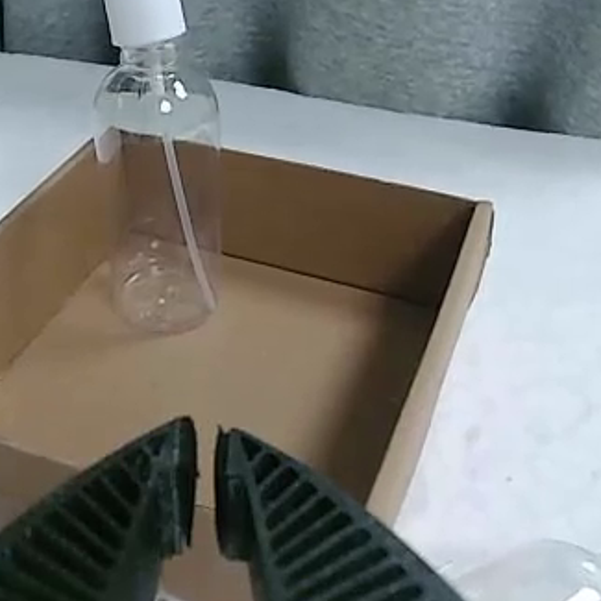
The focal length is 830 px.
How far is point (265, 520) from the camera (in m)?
0.112
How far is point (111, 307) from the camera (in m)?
0.319
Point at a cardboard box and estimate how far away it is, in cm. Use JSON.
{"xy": [337, 228], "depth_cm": 30.6}
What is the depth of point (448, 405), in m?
0.283
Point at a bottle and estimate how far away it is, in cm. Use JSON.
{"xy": [158, 191], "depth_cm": 27.8}
